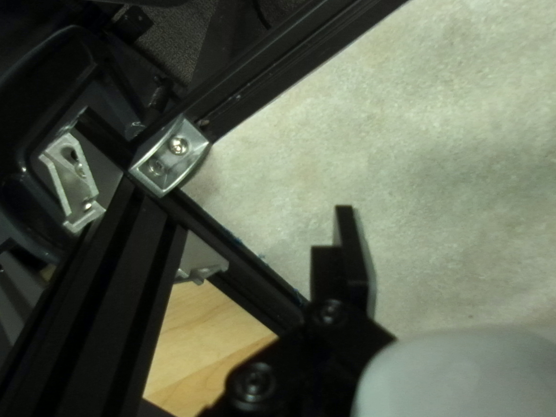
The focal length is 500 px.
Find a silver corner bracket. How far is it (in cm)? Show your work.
Location: (170, 155)
Opposite edges: (141, 182), (197, 129)
Size in the image = √((197 - 141)² + (182 - 129)²) = 77 px
True size ≈ 3.5 cm
Distance = focal length · true size / size in the image = 500 · 3.5 / 77 = 22.7 cm
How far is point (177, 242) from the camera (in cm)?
22.5
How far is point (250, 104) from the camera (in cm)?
22.0
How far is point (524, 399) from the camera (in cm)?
6.9
